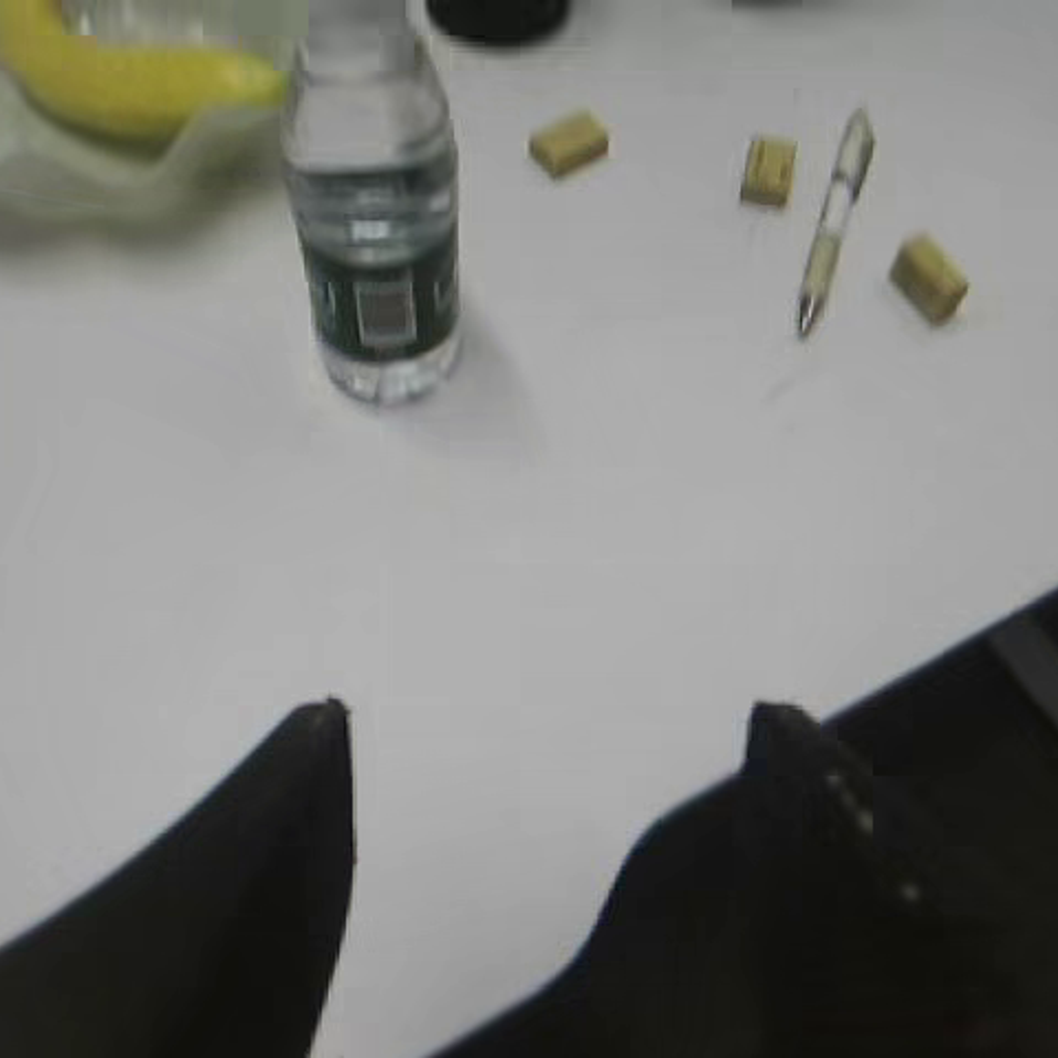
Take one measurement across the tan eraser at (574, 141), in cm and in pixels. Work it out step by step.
True size ≈ 3.5 cm
Edges: (537, 160), (602, 128)
Size in the image = √((602 - 537)² + (160 - 128)²) = 72 px
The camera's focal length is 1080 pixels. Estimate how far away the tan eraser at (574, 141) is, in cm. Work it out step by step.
Distance = focal length × true size / size in the image = 1080 × 3.5 / 72 = 52.5 cm
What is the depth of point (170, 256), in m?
0.47
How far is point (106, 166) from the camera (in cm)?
49.3
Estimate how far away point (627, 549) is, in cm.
39.9
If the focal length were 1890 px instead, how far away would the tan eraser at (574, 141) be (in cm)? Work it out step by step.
Distance = focal length × true size / size in the image = 1890 × 3.5 / 72 = 91.9 cm
